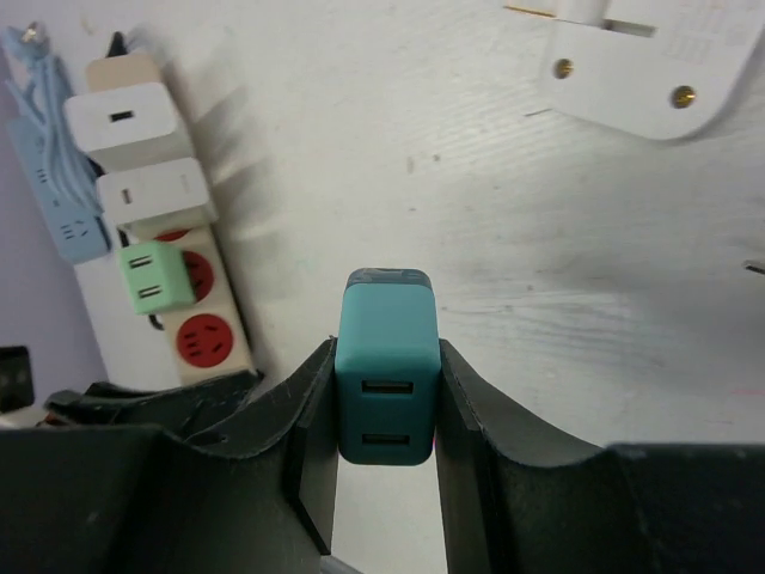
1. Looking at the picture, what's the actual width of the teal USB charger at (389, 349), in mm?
Approx. 25mm.
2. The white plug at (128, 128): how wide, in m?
Approx. 0.057m.
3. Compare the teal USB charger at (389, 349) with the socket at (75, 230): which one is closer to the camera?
The teal USB charger.
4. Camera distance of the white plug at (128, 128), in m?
Approx. 0.258m.
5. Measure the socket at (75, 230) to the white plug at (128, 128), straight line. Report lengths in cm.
Approx. 31.6cm.
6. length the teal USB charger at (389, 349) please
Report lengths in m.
Approx. 0.056m.
